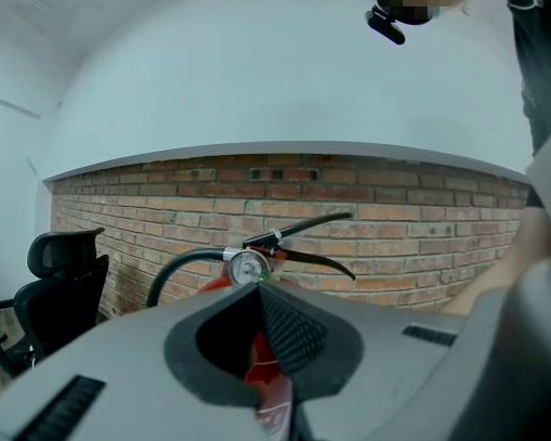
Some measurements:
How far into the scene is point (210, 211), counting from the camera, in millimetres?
563 millimetres
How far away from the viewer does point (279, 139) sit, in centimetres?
38.6 centimetres
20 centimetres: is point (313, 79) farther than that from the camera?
yes
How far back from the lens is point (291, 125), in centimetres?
37.8 centimetres
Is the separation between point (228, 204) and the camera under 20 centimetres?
no
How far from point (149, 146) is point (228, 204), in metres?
0.351 metres
